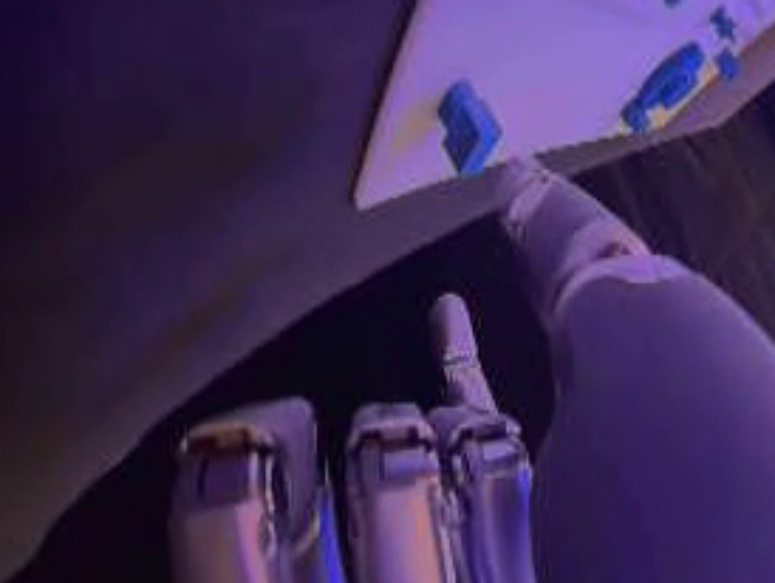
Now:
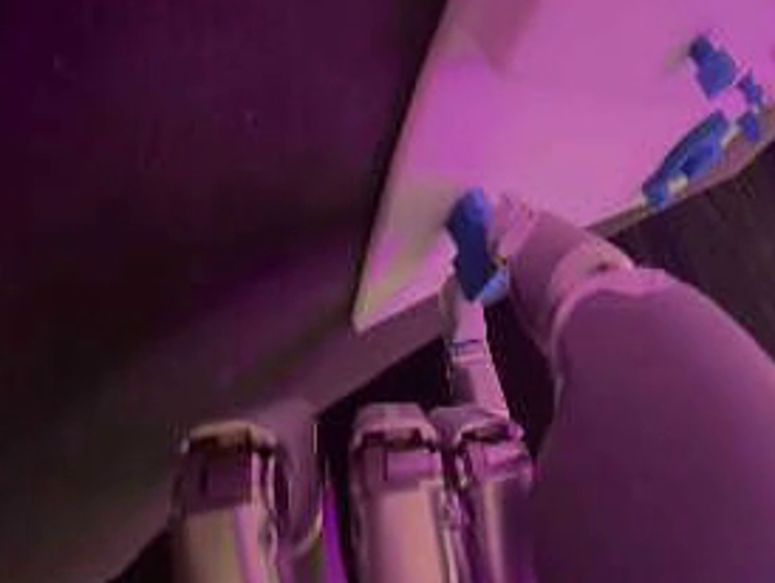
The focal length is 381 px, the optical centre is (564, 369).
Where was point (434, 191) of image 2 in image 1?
[437, 80]
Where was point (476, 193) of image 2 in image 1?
[475, 84]
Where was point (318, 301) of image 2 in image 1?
[325, 179]
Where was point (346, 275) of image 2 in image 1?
[352, 156]
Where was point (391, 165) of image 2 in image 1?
[402, 47]
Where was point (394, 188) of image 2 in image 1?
[403, 68]
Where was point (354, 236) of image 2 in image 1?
[364, 115]
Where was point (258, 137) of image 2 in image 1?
[301, 5]
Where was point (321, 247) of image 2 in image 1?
[334, 121]
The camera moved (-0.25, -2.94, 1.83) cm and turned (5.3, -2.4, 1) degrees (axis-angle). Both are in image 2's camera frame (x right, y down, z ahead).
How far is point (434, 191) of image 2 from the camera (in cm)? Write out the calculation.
Match in image 1: (437, 80)
Lens distortion: too large to triangulate
Estimated depth ≈ 11.7 cm
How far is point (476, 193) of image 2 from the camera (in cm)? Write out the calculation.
Match in image 1: (475, 84)
Lens distortion: too large to triangulate
Estimated depth ≈ 13.1 cm
